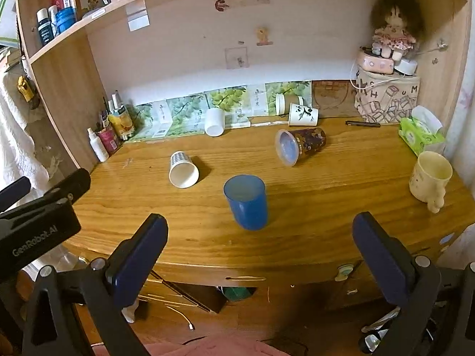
Which is nearer the left edge of the frame, the cream mug or the dark patterned cup @ (x=299, y=145)?

the dark patterned cup

Left or right: which direction should I push the cream mug to widen its gap from the photo's centre line?

right

If paper is unrolled rightward across the image from beyond both, which of the green tissue pack or the dark patterned cup @ (x=299, y=145) vanishes under it first?

the dark patterned cup

Listing the green tissue pack and the white paper cup @ (x=183, y=170) by position from left to right, someone accidentally reversed the order. Which ended up first, the white paper cup @ (x=183, y=170) or the green tissue pack?

the green tissue pack

If the white paper cup @ (x=183, y=170) gets picked up only if it is not farther from the camera than the cream mug, does the white paper cup @ (x=183, y=170) get picked up?

no

If the robot shifts sideways to the camera's right, does it go away from or toward the box @ (x=387, y=98)?

toward

